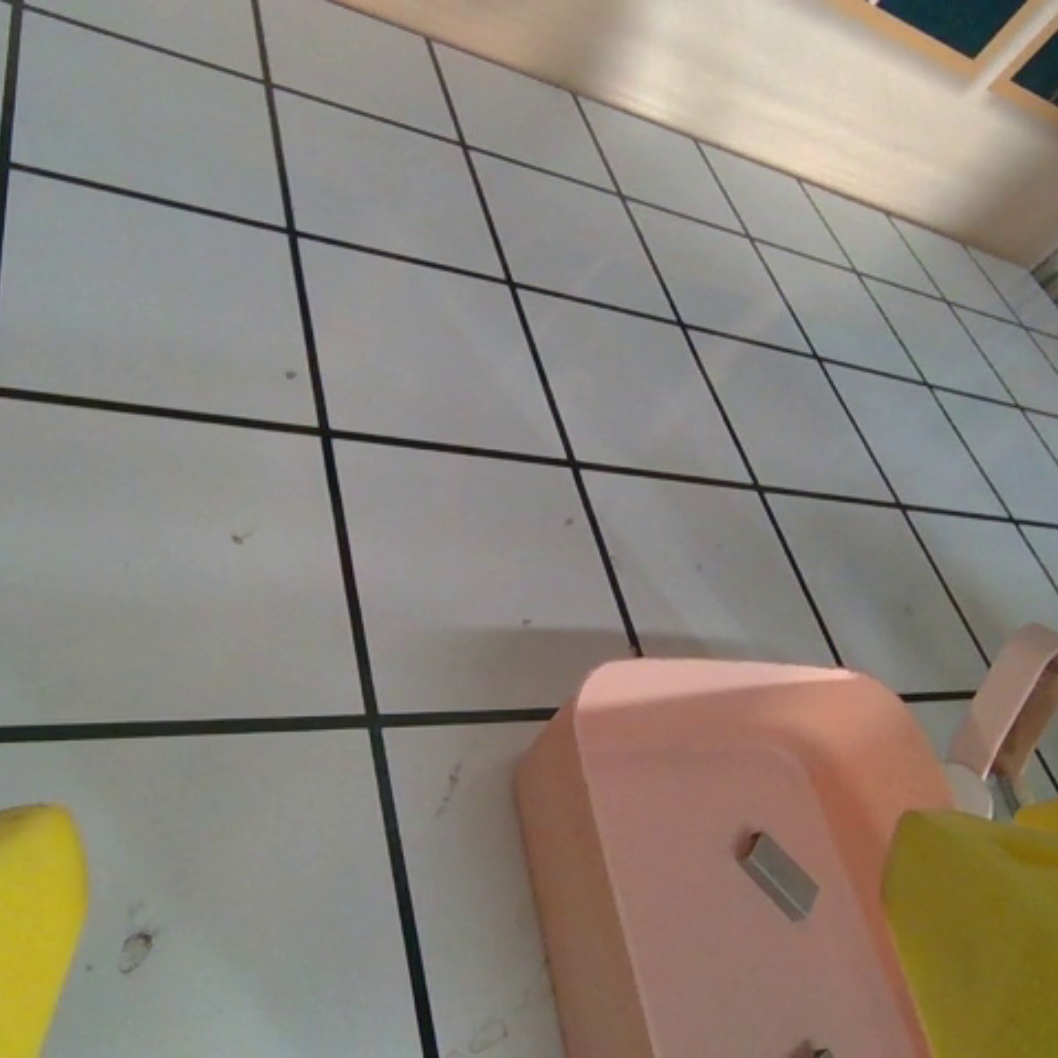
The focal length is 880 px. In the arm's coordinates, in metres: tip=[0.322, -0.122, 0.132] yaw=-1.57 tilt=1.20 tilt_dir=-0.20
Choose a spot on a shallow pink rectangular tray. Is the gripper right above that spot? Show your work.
Shallow pink rectangular tray: pixel (697, 693)
Going straight down, the gripper lands at: (213, 1039)
Gap right in the image ≈ 0.116 m
Gap up in the image ≈ 0.092 m
Image right, in the arm's axes = (cos(yaw), sin(yaw)) = (cos(-1.57), sin(-1.57)) = (0.001, -1.000)
Image up, in the arm's axes = (-sin(yaw), cos(yaw)) = (1.000, 0.001)
Move = gap right * image right + gap up * image up = 0.116 * (0.001, -1.000) + 0.092 * (1.000, 0.001) = (0.092, -0.116) m
Goal = tip + move = (0.322, -0.122) + (0.092, -0.116) = (0.414, -0.238) m
Distance to move = sqrt(0.092^2 + (-0.116)^2) = 0.148 m
Lined up (within 0.02 m)? 0.148 >= 0.02, so no
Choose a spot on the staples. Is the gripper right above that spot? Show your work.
Staples: pixel (776, 876)
Going straight down, the gripper lands at: (213, 1039)
Gap right in the image ≈ 0.158 m
Gap up in the image ≈ 0.054 m
Image right, in the arm's axes = (cos(yaw), sin(yaw)) = (cos(-1.57), sin(-1.57)) = (0.001, -1.000)
Image up, in the arm's axes = (-sin(yaw), cos(yaw)) = (1.000, 0.001)
Move = gap right * image right + gap up * image up = 0.158 * (0.001, -1.000) + 0.054 * (1.000, 0.001) = (0.054, -0.158) m
Goal = tip + move = (0.322, -0.122) + (0.054, -0.158) = (0.376, -0.280) m
Distance to move = sqrt(0.054^2 + (-0.158)^2) = 0.167 m
Lined up (within 0.02 m)? 0.167 >= 0.02, so no
